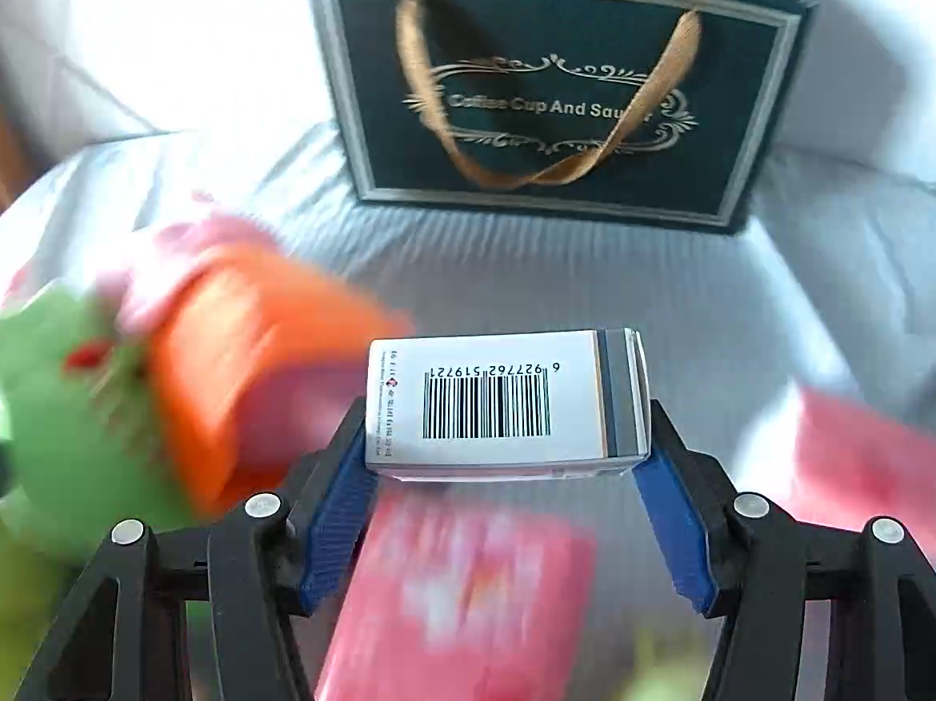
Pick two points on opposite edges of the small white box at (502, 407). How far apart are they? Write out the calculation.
Physical span ~ 6.0 cm
Opposite edges: (365, 414), (650, 400)
Apparent span = sqrt((650 - 365)**2 + (414 - 400)**2) = 285 px
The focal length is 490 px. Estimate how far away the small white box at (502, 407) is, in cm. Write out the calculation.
Distance = focal length * physical span / apparent span = 490 * 6.0 / 285 = 10.3 cm
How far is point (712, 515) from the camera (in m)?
0.07
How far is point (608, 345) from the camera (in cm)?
10.3
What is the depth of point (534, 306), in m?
0.30
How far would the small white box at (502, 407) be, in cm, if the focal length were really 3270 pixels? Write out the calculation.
Distance = focal length * physical span / apparent span = 3270 * 6.0 / 285 = 68.8 cm
